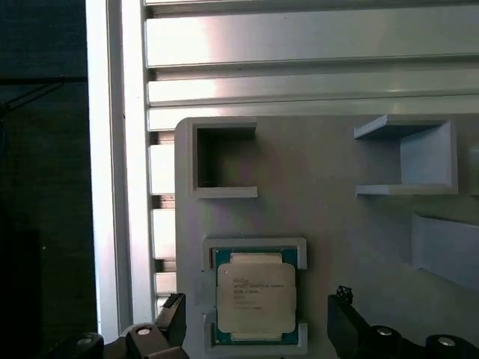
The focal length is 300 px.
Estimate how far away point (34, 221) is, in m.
1.02
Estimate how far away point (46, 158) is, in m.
1.03
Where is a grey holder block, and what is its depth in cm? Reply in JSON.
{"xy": [426, 140], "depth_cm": 15.0}
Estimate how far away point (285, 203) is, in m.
0.18
